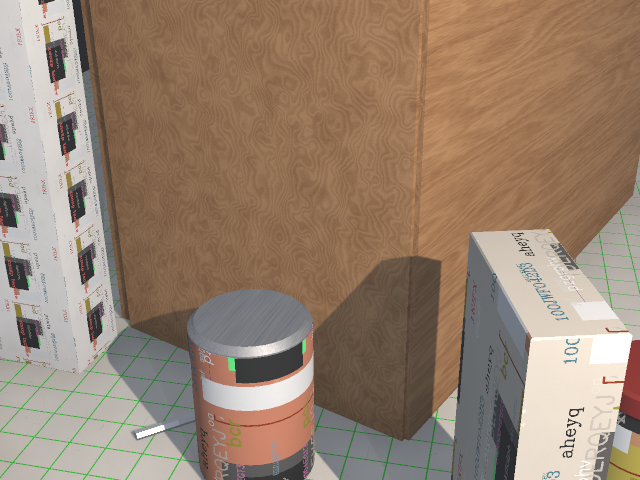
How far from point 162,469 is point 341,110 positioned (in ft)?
0.834

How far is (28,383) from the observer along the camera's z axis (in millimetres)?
611

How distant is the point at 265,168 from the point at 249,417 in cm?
16.0

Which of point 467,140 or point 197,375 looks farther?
point 467,140

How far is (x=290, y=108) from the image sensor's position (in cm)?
49.9

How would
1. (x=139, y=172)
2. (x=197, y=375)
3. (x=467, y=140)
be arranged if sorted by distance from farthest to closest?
(x=139, y=172)
(x=467, y=140)
(x=197, y=375)

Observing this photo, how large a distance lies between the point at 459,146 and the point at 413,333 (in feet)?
0.391

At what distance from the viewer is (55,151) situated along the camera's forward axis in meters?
0.556

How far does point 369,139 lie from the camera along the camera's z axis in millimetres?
474

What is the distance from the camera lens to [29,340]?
0.622m

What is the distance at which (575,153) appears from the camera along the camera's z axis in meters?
0.705

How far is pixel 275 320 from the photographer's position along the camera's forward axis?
47.7 cm

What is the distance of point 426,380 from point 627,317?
0.236 metres

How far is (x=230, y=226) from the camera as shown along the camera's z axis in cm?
56.8

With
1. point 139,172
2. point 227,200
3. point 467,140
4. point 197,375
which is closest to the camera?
point 197,375

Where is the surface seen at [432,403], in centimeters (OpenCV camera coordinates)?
(7.8, 11.3, 56.7)

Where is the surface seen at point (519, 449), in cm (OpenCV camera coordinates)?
(8.3, 8.7, 34.0)

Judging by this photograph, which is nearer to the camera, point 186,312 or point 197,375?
point 197,375

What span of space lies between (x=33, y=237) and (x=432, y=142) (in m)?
0.294

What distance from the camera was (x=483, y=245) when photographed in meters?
0.392

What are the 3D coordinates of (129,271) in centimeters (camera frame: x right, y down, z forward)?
(-15.2, 2.5, 65.4)

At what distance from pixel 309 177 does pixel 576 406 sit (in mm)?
235
